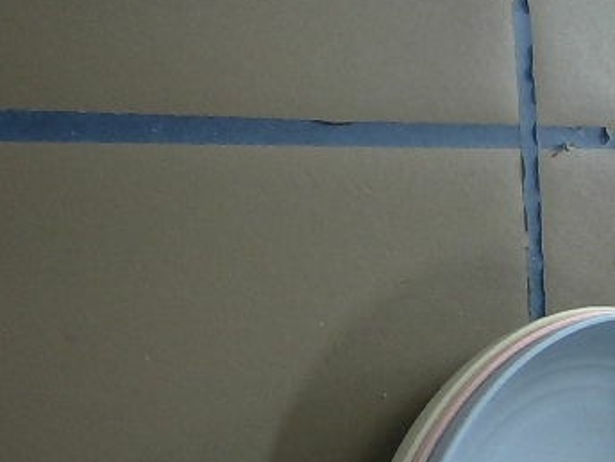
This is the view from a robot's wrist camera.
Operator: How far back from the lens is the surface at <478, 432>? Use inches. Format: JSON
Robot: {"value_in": 12.5}
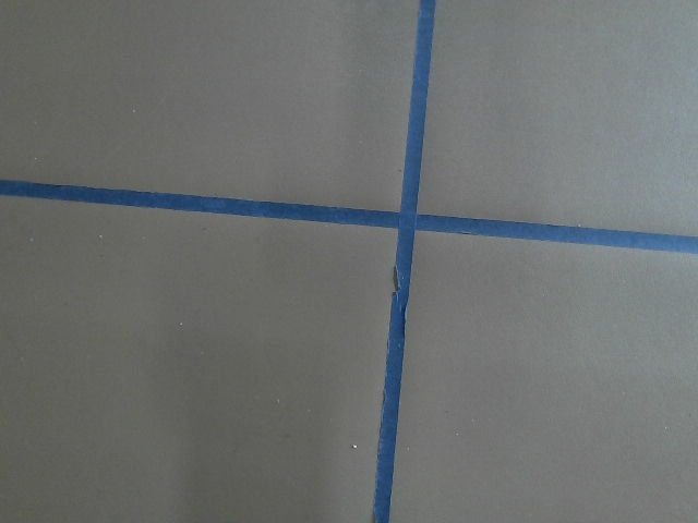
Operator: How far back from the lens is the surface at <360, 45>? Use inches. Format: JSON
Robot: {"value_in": 12.5}
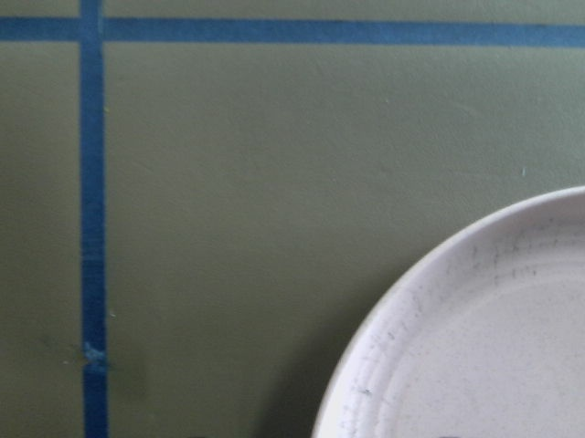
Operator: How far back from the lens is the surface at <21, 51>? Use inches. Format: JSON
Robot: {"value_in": 6.7}
